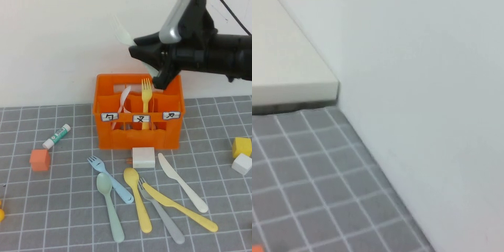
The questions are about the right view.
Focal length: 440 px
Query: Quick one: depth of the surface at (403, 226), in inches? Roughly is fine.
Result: 21 in
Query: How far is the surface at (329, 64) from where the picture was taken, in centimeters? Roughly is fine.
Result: 77 cm
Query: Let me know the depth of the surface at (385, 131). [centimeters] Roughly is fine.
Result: 62 cm
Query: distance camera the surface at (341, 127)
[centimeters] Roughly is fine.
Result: 69 cm
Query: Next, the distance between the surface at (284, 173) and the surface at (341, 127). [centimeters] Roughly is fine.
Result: 14 cm
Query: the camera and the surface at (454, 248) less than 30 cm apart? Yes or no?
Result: No
